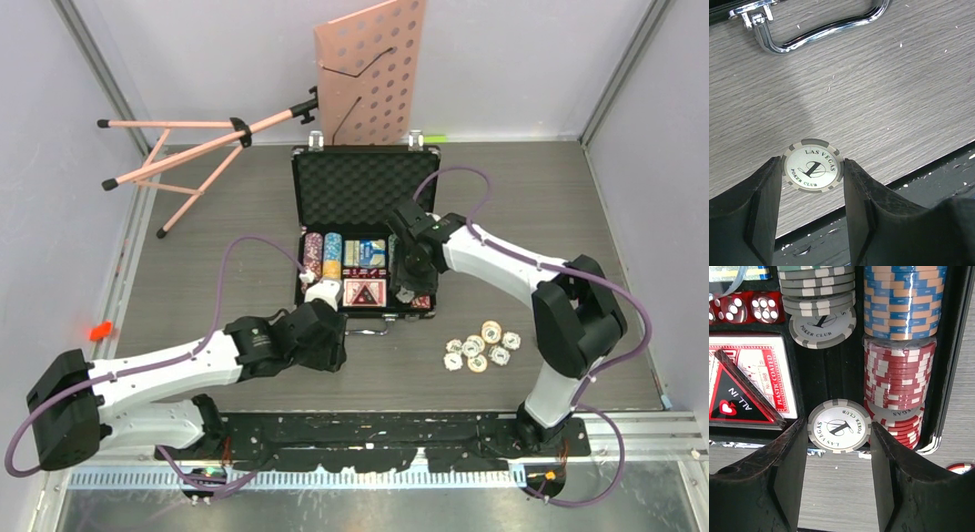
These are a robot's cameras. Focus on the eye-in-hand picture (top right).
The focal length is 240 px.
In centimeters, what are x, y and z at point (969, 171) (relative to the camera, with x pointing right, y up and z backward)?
(14.6, -4.5, -29.3)

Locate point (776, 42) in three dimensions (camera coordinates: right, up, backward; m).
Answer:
(-0.052, 0.071, -0.184)

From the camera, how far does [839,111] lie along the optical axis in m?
0.219

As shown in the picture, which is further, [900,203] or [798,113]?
[798,113]

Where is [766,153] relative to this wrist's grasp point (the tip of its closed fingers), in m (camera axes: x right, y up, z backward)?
(-0.047, 0.000, -0.057)

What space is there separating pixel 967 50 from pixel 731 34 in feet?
0.727

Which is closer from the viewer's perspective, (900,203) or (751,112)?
(900,203)

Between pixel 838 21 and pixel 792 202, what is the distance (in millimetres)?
166

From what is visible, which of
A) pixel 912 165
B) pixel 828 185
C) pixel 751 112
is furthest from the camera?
pixel 912 165

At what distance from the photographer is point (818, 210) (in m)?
0.237

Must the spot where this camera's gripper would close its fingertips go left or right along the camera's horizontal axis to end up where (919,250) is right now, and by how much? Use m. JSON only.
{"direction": "right", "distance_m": 0.034}

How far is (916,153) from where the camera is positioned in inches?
10.27

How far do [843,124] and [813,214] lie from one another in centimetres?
9.5

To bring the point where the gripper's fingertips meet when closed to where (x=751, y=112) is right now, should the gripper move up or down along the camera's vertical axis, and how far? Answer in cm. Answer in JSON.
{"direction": "up", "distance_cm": 3.6}

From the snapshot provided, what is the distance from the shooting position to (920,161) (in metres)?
0.265

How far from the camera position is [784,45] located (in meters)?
0.181

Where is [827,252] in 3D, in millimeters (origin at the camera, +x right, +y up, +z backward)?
(-15, -127, -252)

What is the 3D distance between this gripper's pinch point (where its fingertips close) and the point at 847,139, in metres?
0.085

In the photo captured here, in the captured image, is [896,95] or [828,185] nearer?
[828,185]

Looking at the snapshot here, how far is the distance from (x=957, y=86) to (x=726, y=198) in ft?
0.816

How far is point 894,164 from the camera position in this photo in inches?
10.03

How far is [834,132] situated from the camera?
8.77 inches

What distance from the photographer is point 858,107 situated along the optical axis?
0.225 m

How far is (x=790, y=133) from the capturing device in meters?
0.208

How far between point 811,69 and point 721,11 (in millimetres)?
81

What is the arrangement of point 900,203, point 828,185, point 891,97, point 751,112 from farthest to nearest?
point 891,97, point 751,112, point 828,185, point 900,203

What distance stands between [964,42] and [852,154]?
0.511ft
